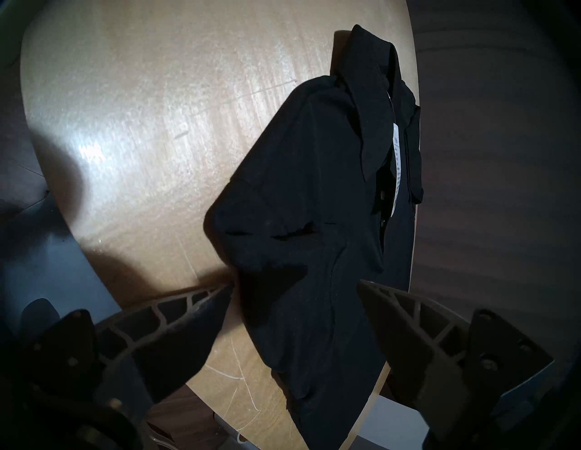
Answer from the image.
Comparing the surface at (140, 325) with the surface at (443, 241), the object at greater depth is the surface at (443, 241).
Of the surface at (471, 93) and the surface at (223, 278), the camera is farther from the surface at (471, 93).
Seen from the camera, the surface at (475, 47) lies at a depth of 60.3 cm.
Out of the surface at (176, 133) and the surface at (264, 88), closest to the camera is the surface at (176, 133).
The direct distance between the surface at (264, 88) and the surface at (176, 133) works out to 5.7 cm.
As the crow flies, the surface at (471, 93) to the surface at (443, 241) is 69.9 cm.
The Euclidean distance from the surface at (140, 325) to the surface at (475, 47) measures 117.0 cm.
